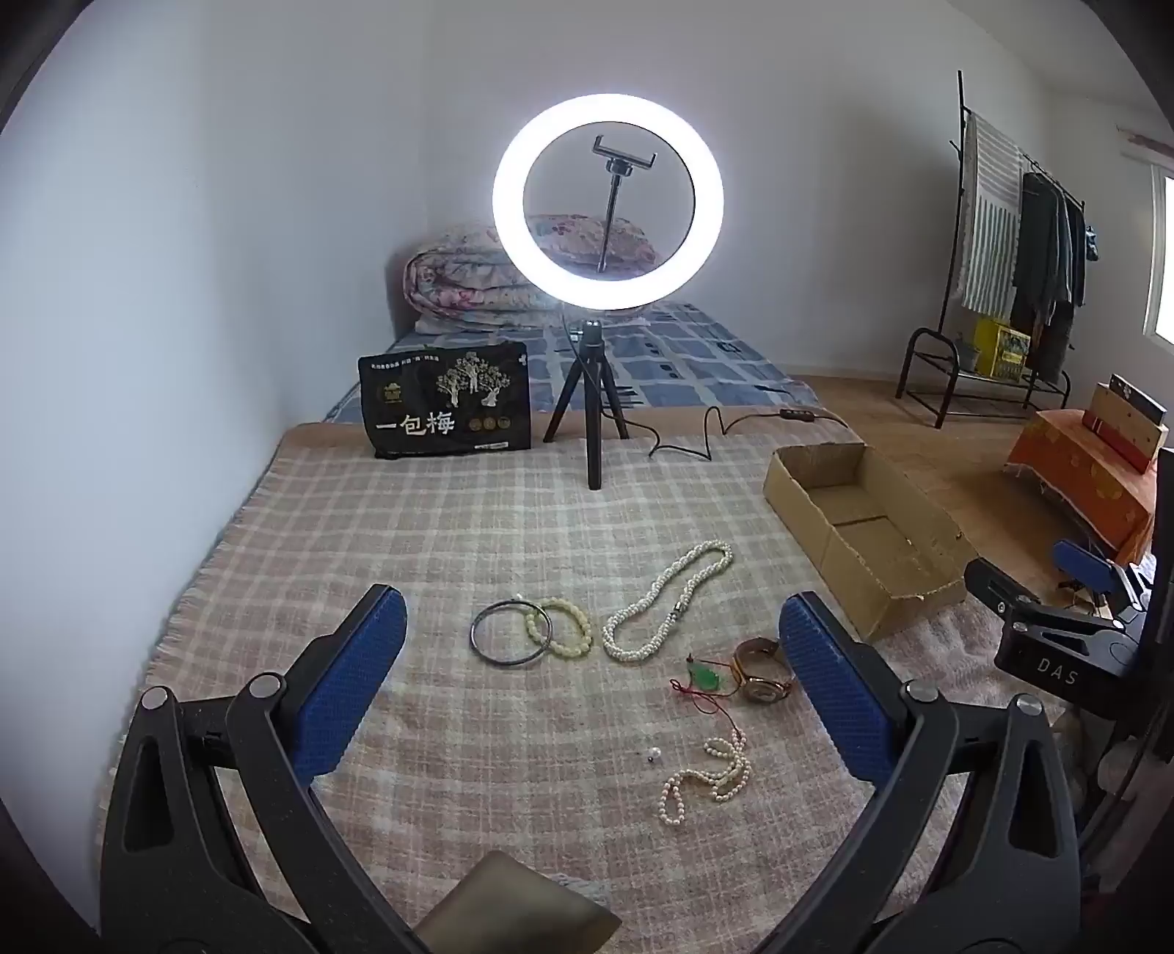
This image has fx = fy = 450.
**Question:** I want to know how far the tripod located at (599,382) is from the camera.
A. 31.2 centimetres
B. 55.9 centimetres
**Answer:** B

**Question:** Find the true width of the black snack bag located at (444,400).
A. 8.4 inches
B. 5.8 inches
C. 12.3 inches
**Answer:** B

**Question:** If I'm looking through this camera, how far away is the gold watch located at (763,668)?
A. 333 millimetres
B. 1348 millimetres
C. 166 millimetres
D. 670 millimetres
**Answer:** A

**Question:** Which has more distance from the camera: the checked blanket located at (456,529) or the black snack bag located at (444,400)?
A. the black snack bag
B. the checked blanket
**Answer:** A

